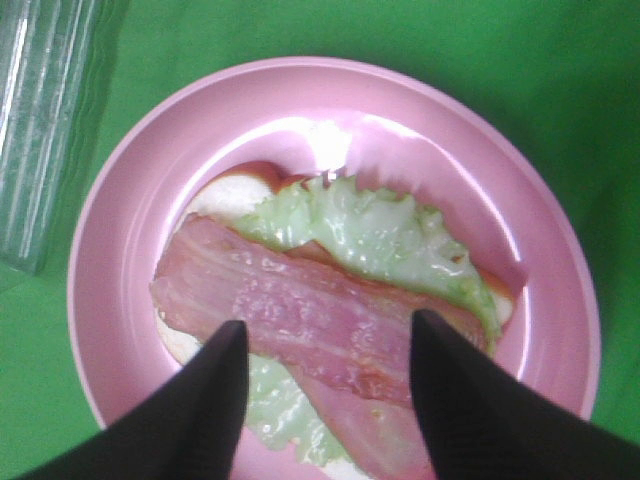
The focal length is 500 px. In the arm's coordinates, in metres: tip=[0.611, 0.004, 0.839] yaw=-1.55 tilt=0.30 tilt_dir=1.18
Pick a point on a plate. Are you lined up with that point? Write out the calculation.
Plate: pixel (305, 114)
Where the gripper would land: (368, 261)
Gap right in the image: about -0.032 m
Gap up in the image: about 0.053 m
Image right, in the arm's axes = (cos(yaw), sin(yaw)) = (cos(-1.55), sin(-1.55)) = (0.021, -1.000)
Image up, in the arm's axes = (-sin(yaw), cos(yaw)) = (1.000, 0.021)
Move = gap right * image right + gap up * image up = -0.032 * (0.021, -1.000) + 0.053 * (1.000, 0.021) = (0.052, 0.033) m
Goal = tip + move = (0.611, 0.004) + (0.052, 0.033) = (0.663, 0.037) m
Distance to move = sqrt(0.052^2 + 0.033^2) = 0.062 m
Lined up (within 0.02 m)? 0.062 >= 0.02, so no
